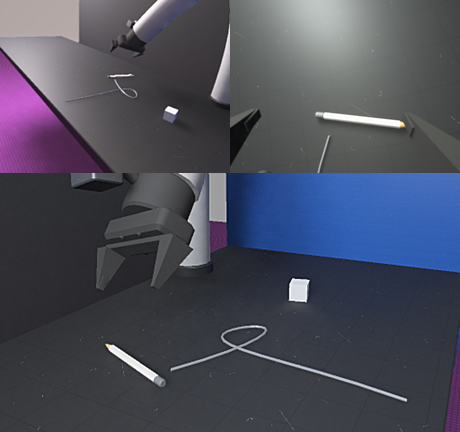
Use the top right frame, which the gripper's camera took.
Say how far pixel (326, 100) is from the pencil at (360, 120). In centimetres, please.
The actual distance between pixel (326, 100) and the pencil at (360, 120) is close to 5.9 centimetres.
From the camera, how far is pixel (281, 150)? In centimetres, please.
Along the camera's viewing axis, pixel (281, 150) is 21.1 centimetres out.
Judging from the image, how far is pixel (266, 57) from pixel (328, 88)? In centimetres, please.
The estimated distance from pixel (328, 88) to pixel (266, 57) is 13.3 centimetres.
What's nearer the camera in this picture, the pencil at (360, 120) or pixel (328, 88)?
Out of the pencil at (360, 120) and pixel (328, 88), closest to the camera is the pencil at (360, 120).
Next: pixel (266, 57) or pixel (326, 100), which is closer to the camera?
Comparing pixel (266, 57) and pixel (326, 100), the smaller distance from the camera belongs to pixel (326, 100).
